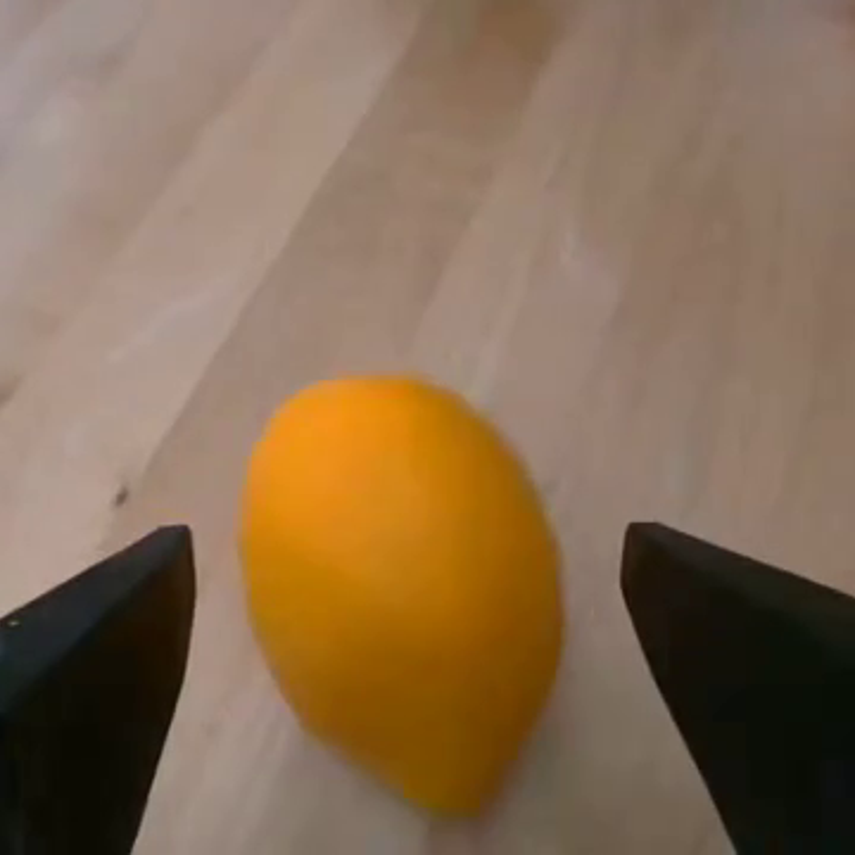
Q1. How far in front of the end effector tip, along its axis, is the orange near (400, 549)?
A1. Approximately 1.0 cm

